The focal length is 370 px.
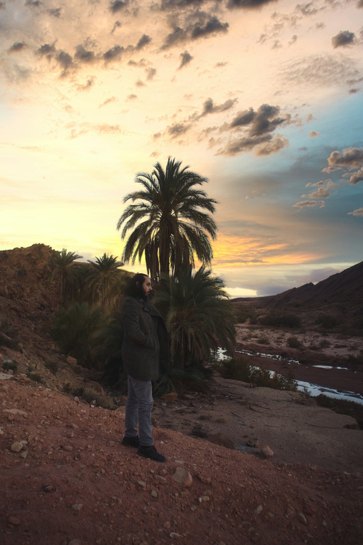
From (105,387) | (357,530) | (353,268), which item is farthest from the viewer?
(353,268)

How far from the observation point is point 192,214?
17625mm

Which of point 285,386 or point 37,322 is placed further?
point 37,322

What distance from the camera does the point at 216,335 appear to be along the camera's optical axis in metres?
12.2

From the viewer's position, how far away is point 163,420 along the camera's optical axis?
8289mm

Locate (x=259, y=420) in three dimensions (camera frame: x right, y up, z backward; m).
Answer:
(1.85, -3.52, -8.90)

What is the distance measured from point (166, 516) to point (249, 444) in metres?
3.91

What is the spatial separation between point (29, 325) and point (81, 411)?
17131mm

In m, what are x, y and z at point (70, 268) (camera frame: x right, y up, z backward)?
(-8.15, 0.28, -27.38)

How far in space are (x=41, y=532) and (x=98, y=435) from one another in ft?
7.49

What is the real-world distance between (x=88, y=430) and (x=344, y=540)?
3333 millimetres

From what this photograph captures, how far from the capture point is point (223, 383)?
13336 millimetres

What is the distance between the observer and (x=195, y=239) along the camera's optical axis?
1745cm

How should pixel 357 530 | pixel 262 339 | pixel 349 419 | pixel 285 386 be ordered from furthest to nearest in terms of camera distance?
pixel 262 339
pixel 285 386
pixel 349 419
pixel 357 530

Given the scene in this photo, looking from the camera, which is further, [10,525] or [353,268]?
[353,268]

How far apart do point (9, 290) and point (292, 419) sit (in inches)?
949

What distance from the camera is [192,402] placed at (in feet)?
34.6

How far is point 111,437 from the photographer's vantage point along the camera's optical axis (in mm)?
5098

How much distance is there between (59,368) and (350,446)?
857 cm

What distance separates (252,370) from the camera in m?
16.3

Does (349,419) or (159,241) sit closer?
(349,419)

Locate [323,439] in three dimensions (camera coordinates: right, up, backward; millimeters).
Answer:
(2847, -3357, -7484)

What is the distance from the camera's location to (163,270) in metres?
17.8
